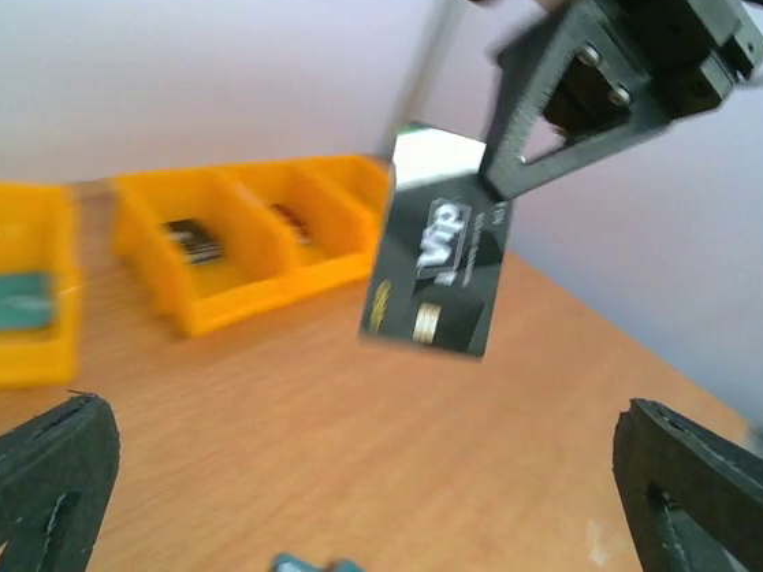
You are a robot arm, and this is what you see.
[request] How far across, left or right, is the black card at (431, 294) from the jaws? I need it in mm. Roughly is fine. Reply in plain English.
[reply] I'd say 24 millimetres to the right.
[request] Tool tip moves 50 millimetres along its heading. Still short of the black card at (431, 294) afterwards?
[reply] Yes.
